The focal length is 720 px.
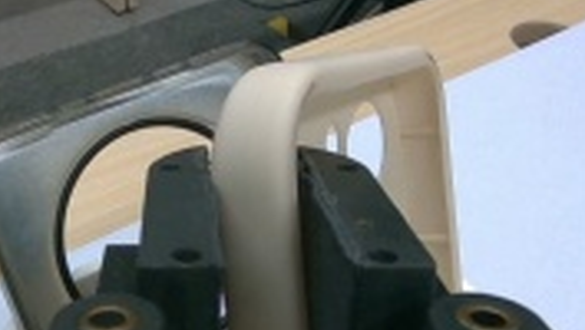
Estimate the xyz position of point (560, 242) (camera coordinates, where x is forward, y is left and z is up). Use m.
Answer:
(0.319, -0.111, -0.033)

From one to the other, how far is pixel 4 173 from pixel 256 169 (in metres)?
0.073

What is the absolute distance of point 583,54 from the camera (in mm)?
440

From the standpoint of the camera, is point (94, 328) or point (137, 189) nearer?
point (94, 328)

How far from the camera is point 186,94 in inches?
6.69

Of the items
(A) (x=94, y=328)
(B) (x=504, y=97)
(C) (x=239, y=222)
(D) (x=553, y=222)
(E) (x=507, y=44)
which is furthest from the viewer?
(E) (x=507, y=44)

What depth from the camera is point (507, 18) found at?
508mm

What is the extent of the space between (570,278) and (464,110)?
11.3 cm

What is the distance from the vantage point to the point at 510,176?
1.150 ft

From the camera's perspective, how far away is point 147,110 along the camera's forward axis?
0.545 feet

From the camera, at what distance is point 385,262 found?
0.079m

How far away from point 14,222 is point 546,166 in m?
0.278

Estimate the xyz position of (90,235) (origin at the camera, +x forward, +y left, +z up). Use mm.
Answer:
(308, 89, -31)

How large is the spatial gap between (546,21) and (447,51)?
86 mm

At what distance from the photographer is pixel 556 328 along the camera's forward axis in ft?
0.933

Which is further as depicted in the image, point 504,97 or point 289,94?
point 504,97

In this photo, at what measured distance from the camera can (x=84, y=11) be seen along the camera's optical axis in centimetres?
172.8

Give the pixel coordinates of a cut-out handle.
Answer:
(355, 117)

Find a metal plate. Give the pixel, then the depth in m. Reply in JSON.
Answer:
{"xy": [38, 173], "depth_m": 0.148}
